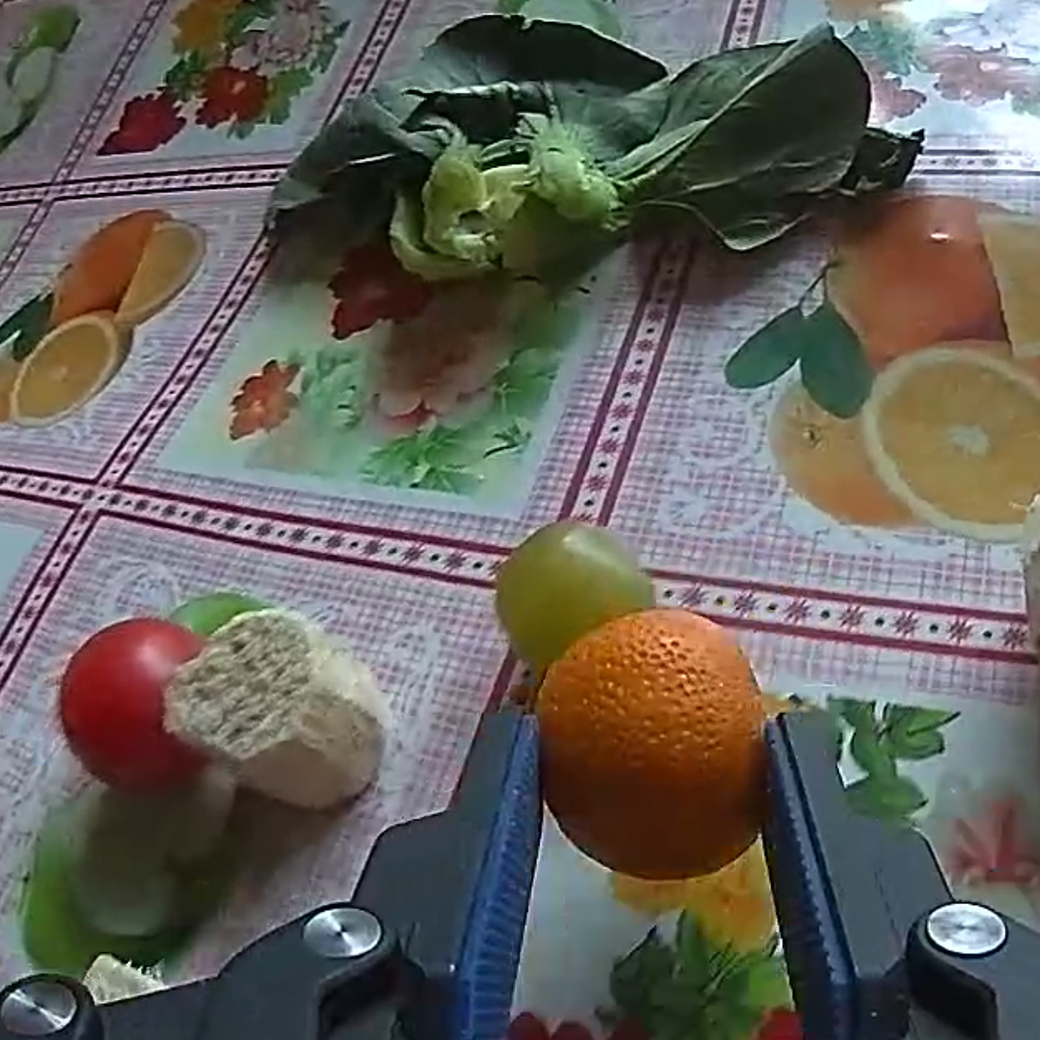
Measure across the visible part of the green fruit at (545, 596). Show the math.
True size ≈ 2.4 cm
Endpoints: (500, 623), (625, 550)
Size in the image = sqrt((625 - 500)^2 + (623 - 550)^2) = 145 px
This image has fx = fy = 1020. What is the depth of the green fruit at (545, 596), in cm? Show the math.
Depth = focal length * true size / size in the image = 1020 * 2.4 / 145 = 16.9 cm
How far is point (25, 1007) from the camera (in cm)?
6.3
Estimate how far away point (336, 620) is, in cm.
19.2
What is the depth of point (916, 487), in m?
0.188
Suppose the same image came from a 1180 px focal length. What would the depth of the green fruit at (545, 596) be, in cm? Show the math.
Depth = focal length * true size / size in the image = 1180 * 2.4 / 145 = 19.5 cm
